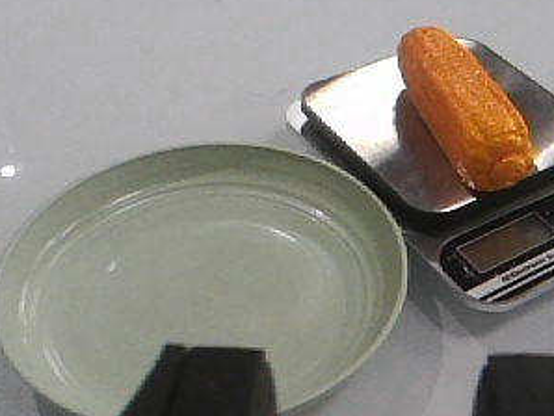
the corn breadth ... 0.042 m
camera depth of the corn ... 0.461 m
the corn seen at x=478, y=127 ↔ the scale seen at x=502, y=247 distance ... 0.063 m
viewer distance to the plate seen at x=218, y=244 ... 0.489 m
